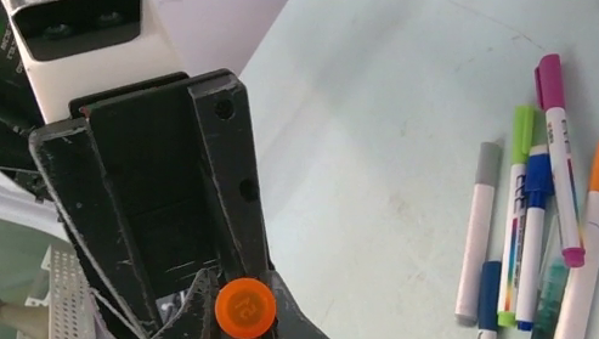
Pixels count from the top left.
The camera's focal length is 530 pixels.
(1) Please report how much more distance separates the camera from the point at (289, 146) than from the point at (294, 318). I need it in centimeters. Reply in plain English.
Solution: by 48.0 cm
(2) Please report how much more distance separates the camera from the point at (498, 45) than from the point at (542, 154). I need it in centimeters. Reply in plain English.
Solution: by 7.3 cm
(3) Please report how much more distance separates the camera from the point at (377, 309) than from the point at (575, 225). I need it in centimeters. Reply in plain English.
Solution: by 11.0 cm
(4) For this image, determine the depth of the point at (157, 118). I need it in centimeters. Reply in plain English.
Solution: 18.6 cm, roughly.
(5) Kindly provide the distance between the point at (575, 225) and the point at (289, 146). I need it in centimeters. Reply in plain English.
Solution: Somewhere around 33.8 cm.
